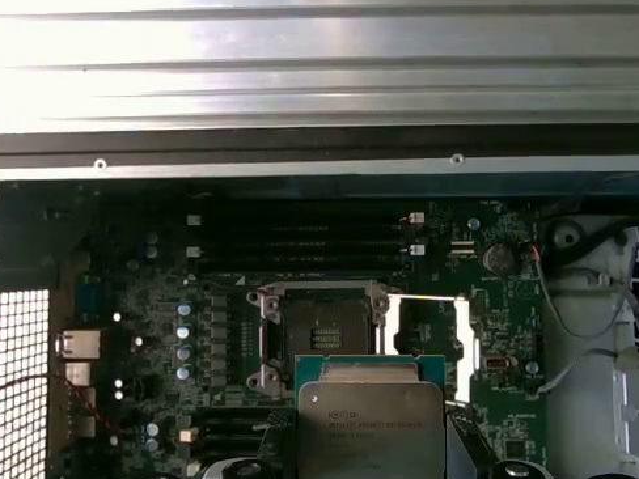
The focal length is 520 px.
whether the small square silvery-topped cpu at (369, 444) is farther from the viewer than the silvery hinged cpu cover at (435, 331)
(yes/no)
no
